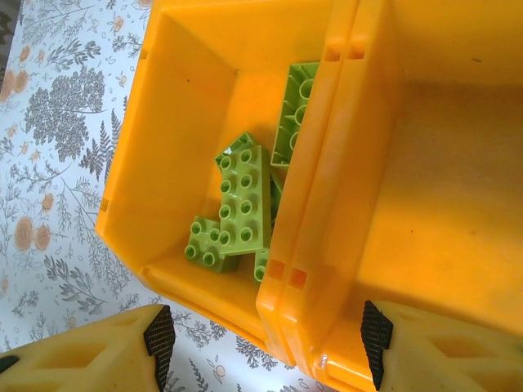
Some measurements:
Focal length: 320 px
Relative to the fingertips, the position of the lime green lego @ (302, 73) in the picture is higher.
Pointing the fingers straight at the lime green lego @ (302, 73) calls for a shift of 1 inch right and 2 inches up.
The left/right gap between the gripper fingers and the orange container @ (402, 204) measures 3 inches right.
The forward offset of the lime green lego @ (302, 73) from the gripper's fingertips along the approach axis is 5 inches.
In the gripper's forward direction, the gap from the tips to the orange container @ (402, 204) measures 3 inches.
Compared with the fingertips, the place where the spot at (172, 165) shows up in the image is higher.
